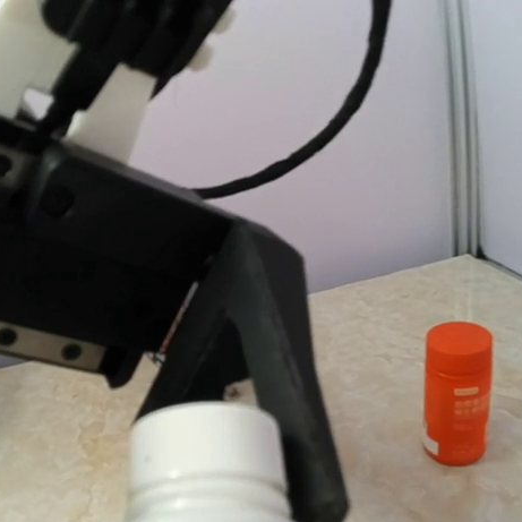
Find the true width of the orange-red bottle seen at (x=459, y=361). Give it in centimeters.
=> 5.0
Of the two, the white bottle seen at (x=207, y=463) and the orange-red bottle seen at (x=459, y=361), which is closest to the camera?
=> white bottle
